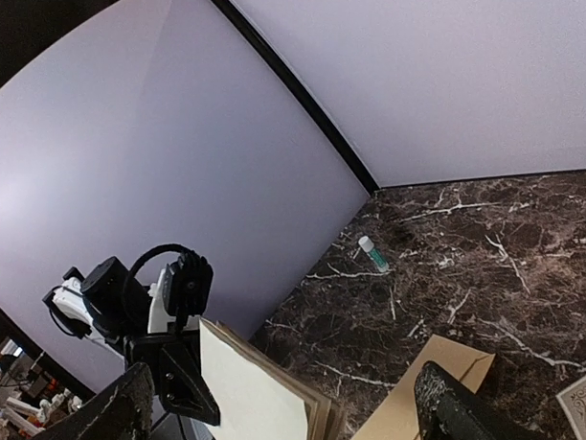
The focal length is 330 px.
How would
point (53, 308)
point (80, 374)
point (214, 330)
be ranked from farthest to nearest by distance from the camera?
point (80, 374) → point (53, 308) → point (214, 330)

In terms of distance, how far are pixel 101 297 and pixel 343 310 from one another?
495mm

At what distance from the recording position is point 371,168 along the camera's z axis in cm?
98.6

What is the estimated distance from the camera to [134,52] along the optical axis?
713mm

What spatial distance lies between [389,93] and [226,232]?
20.96 inches

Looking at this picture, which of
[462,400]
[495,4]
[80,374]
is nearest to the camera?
[462,400]

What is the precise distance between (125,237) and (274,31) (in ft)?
2.206

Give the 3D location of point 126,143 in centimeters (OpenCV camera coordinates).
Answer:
(-40.3, -18.6, 71.4)

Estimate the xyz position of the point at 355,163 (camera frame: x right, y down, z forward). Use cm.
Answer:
(19.6, -17.6, 100.5)

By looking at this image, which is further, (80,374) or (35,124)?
(80,374)

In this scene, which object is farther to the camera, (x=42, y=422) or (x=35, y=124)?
(x=42, y=422)

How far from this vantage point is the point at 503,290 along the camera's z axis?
0.426 meters

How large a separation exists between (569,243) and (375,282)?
1.281 ft

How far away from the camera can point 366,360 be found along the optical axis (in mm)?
515

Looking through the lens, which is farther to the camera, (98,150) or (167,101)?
(167,101)

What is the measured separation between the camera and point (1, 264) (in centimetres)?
56.0

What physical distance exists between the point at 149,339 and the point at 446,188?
718 millimetres

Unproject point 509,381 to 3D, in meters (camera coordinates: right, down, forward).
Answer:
(0.273, 0.201, 0.316)

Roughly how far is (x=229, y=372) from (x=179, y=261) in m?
0.103

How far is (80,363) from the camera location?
0.644 m

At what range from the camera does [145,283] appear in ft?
2.412

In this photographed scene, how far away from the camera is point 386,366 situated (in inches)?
18.78

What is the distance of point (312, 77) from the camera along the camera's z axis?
2.834 ft
